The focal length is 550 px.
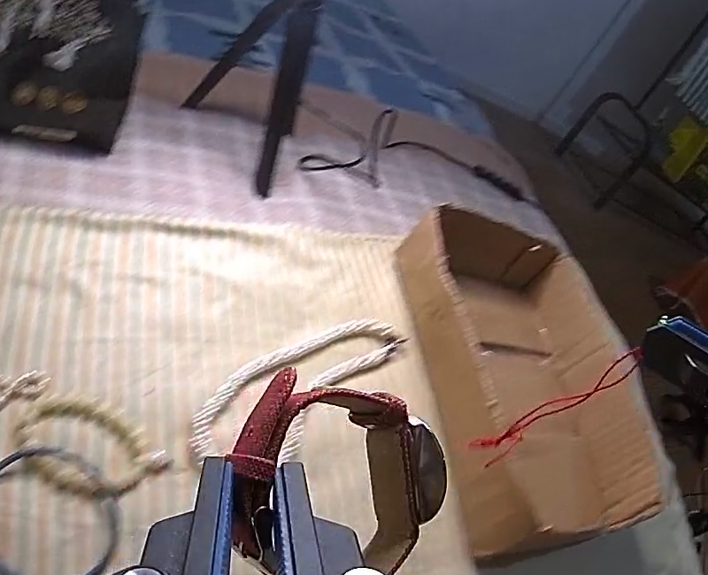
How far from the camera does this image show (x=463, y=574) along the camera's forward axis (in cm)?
30.0

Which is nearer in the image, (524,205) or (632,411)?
(632,411)

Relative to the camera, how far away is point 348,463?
31.2 centimetres

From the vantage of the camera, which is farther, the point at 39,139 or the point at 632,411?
the point at 632,411

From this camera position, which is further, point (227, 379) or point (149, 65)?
point (149, 65)

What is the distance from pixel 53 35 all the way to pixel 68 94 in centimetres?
4.6

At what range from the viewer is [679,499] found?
1.591 feet

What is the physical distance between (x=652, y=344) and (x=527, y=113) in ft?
7.370

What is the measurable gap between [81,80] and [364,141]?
1.048 ft

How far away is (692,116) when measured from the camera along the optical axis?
75.32 inches

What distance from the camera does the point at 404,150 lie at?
2.019 feet

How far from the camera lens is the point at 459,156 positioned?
27.00 inches

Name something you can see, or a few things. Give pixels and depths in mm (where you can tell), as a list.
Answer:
- ring light tripod (293,60)
- wristwatch (410,479): 139 mm
- red cord (556,408)
- bead bracelet (88,425)
- box (512,382): 430 mm
- dark bangle (48,517)

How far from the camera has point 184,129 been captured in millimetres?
451

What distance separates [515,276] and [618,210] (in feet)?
6.084

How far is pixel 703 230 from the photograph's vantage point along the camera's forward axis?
289.4 cm

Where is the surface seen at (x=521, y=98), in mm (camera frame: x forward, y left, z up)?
(2145, -730, 795)

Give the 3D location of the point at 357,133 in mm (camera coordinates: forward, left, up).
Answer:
(589, -8, 170)
